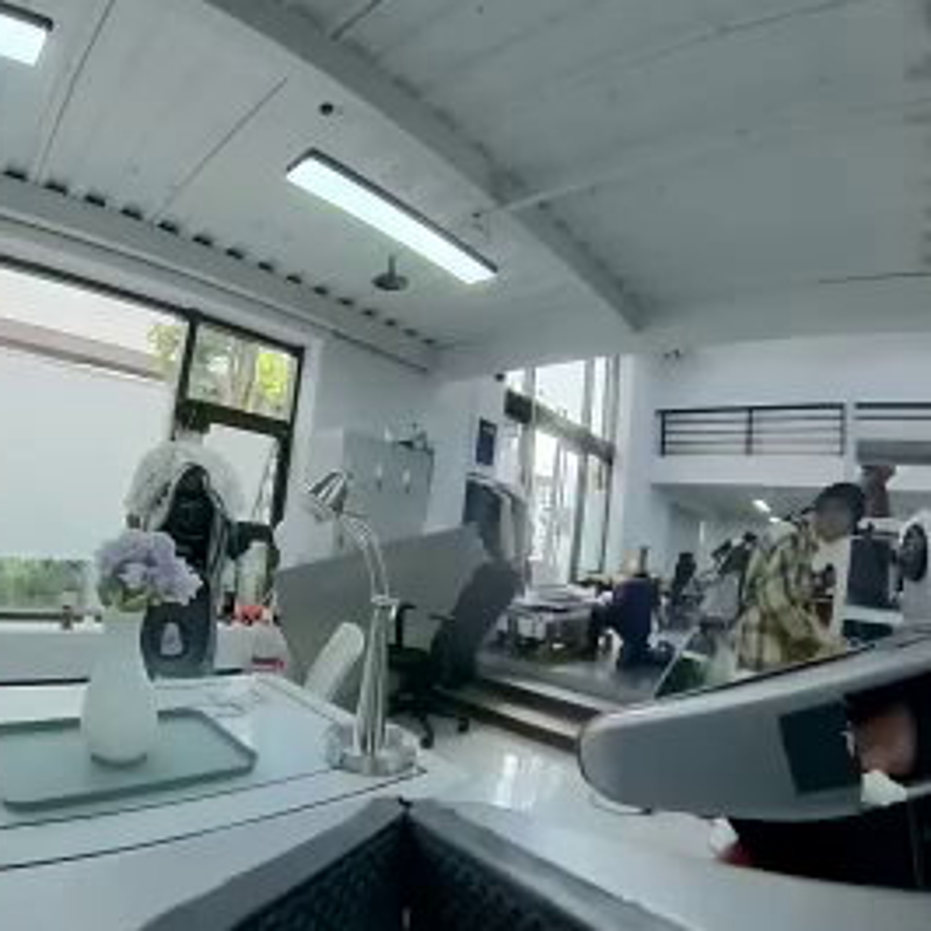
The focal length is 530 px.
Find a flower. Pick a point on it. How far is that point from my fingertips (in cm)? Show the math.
Where the fingertips would meet: at (437, 788), depth ≈ 11.0 cm
Flower: at (138, 572), depth ≈ 60.8 cm
Forward = object depth - fingertip depth = 60.8 - 11.0 = 49.8 cm
Right of the fingertips ≈ -32.9 cm
Down from the fingertips ≈ -2.0 cm
Straight-line distance = √(forward² + right² + down²) = √(49.8² + (-32.9)² + (-2.0)²) = 59.7 cm
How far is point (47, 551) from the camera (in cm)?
287.8
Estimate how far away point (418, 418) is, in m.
4.495
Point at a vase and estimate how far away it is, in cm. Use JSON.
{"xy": [124, 708], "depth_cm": 63.0}
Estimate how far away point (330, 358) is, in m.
3.862
